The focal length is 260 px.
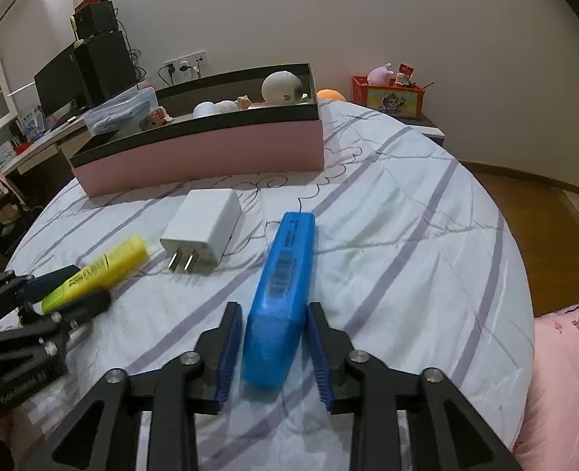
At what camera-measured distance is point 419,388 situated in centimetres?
6.2

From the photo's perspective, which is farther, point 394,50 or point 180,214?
point 394,50

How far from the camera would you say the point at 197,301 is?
0.133 metres

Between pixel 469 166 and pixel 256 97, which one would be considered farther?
pixel 469 166

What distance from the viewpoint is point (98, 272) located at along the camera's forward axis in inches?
5.44

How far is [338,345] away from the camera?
0.082 metres

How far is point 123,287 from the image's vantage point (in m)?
0.144

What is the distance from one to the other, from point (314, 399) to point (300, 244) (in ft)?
0.260

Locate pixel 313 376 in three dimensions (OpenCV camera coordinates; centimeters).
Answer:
(1.1, 6.1, 10.0)

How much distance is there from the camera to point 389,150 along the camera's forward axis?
0.728 ft

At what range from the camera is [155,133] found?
0.189m

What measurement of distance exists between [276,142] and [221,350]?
0.164 metres

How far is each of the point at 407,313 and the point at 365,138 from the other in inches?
7.52

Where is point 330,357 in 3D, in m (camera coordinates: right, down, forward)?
(0.014, 0.039, 0.076)

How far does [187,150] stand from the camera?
202 mm

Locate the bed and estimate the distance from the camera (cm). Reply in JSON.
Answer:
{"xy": [422, 219], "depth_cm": 15.6}

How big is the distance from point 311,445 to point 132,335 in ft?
0.365

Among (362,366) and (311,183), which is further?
(311,183)
